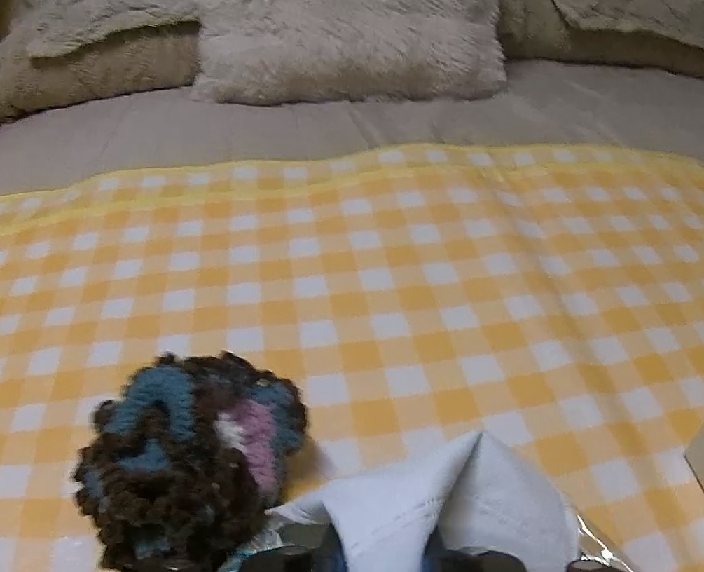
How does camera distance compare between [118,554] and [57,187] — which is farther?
[57,187]

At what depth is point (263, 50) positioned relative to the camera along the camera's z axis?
0.542 m

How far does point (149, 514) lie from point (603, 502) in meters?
0.181

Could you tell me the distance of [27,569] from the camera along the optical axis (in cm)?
16.0

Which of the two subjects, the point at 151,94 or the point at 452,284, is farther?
the point at 151,94

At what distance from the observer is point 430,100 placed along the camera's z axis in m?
0.562

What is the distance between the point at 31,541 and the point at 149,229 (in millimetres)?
236

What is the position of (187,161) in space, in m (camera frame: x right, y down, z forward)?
(-0.148, -0.118, 0.454)

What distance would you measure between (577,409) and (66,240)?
0.357 m

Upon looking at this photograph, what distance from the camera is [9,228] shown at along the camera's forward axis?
0.367 m

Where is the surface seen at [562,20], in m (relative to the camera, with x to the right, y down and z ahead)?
(0.313, -0.438, 0.704)

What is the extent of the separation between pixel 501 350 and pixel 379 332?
2.57 inches

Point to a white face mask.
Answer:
[454,497]

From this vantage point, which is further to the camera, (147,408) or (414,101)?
(414,101)

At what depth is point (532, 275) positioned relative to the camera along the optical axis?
1.028 ft

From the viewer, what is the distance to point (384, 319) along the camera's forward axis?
28.6cm

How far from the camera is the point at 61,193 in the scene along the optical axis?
40.7 centimetres

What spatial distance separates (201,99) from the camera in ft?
1.954

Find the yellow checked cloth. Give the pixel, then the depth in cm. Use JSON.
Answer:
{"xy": [420, 287], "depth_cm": 30.6}
